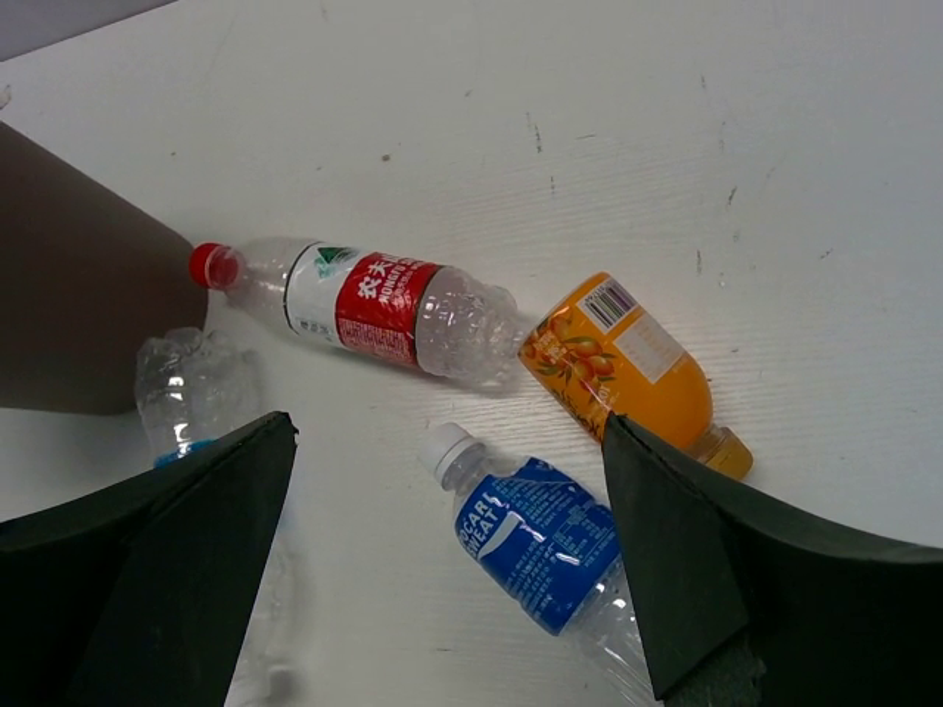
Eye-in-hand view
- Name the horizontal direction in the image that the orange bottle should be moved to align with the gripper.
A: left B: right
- A
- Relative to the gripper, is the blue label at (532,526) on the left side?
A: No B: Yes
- A
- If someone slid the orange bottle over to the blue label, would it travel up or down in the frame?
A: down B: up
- A
